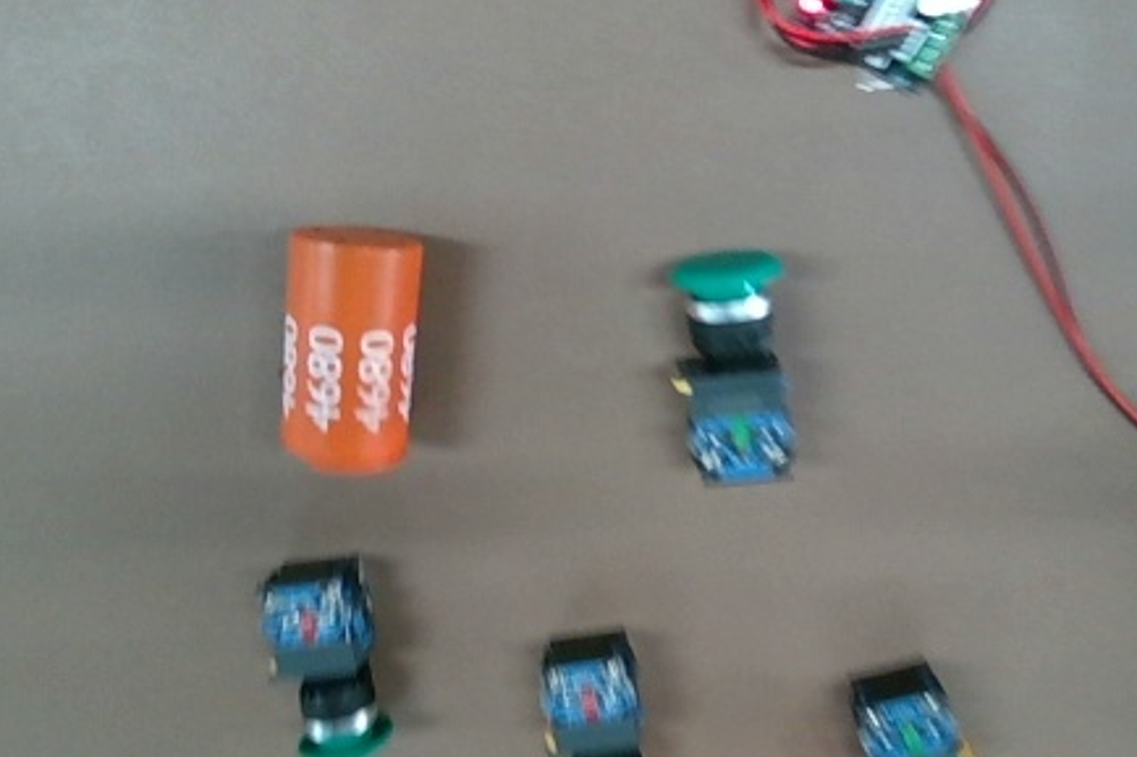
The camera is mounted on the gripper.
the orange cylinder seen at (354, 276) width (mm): 44
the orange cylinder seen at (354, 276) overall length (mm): 85
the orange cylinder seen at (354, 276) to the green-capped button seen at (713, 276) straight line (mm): 122
